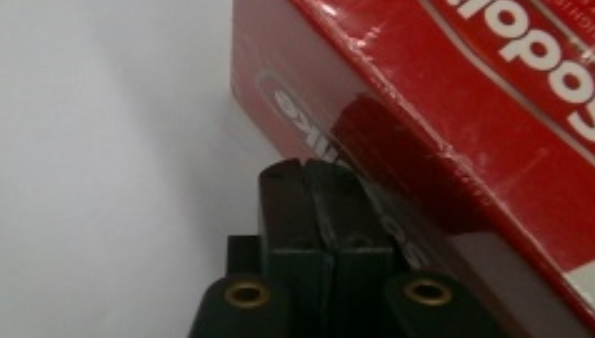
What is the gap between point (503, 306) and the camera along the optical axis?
72 mm

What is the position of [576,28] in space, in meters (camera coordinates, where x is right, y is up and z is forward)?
(0.040, 0.020, 0.081)

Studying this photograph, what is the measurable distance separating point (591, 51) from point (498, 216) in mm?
29

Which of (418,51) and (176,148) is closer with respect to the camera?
(418,51)

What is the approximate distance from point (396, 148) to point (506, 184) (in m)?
0.02

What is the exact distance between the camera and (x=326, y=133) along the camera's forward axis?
0.270 ft

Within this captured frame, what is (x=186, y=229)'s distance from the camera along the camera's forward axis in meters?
0.12

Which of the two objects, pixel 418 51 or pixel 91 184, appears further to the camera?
pixel 91 184

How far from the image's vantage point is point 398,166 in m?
0.07

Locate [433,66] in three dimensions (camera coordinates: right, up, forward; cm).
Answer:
(1.9, 1.4, 7.7)

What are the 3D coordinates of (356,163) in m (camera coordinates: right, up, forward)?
(0.009, 0.001, 0.081)

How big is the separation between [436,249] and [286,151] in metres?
0.05

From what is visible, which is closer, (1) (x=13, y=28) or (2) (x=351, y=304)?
(2) (x=351, y=304)

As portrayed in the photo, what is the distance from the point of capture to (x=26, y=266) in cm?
11.2

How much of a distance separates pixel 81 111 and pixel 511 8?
91 millimetres

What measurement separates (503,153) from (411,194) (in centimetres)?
1.4

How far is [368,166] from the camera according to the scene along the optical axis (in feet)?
0.26

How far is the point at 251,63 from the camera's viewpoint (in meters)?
0.10

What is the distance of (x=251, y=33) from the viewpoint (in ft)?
0.32

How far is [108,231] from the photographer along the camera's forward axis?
0.12 m

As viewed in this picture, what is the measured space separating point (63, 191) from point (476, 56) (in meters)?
0.09
